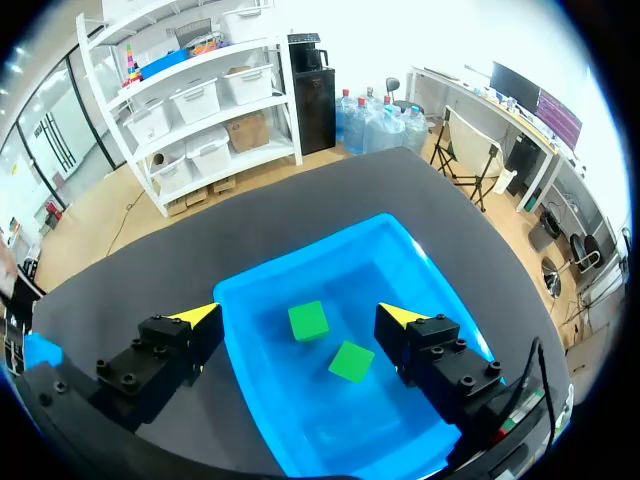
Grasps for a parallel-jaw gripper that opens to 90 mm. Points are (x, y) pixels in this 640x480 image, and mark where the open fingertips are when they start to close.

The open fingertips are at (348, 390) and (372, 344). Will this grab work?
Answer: Yes

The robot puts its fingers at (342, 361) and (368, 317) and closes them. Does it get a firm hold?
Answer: No

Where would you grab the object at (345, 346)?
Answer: [[323, 351], [374, 372]]

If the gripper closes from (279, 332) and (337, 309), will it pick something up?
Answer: Yes

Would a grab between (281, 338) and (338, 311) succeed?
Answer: Yes

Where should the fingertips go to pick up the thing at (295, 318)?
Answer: [[283, 332], [336, 317]]

